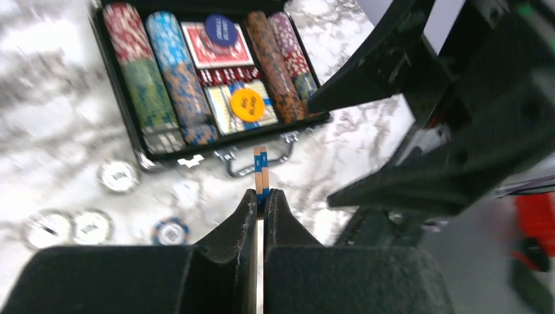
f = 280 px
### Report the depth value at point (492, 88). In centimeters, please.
13.5

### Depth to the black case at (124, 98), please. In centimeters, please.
31.4

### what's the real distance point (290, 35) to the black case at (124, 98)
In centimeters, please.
26.8

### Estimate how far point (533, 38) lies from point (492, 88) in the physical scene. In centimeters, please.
2.6

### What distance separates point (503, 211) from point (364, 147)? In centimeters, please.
49.7

